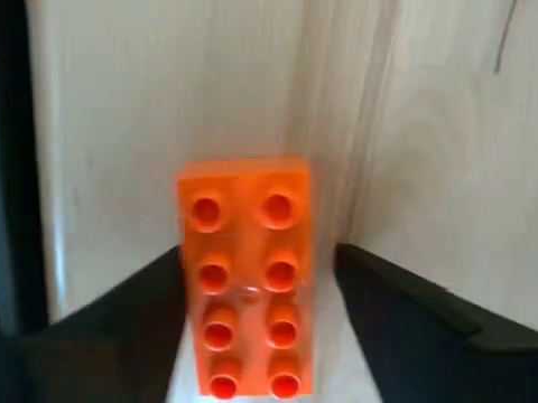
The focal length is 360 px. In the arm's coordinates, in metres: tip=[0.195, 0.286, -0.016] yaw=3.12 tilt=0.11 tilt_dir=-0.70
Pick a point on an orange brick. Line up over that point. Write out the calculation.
Orange brick: pixel (244, 281)
Going straight down, the gripper lands at: (271, 258)
Offset right in the image ≈ -0.006 m
Offset up in the image ≈ 0.006 m (measured parallel to the ground, though from here the point appears below the landing spot)
Image right, in the arm's axes = (cos(yaw), sin(yaw)) = (cos(3.12), sin(3.12)) = (-1.000, 0.022)
Image up, in the arm's axes = (-sin(yaw), cos(yaw)) = (-0.022, -1.000)
Move = offset right × image right + offset up × image up = -0.006 × (-1.000, 0.022) + 0.006 × (-0.022, -1.000) = (0.006, -0.006) m
Target = tip + move = (0.195, 0.286) + (0.006, -0.006) = (0.201, 0.280) m
Length of the move = √(0.006² + (-0.006)²) = 0.008 m
Lined up already (within 0.02 m)? 0.008 < 0.02, so yes
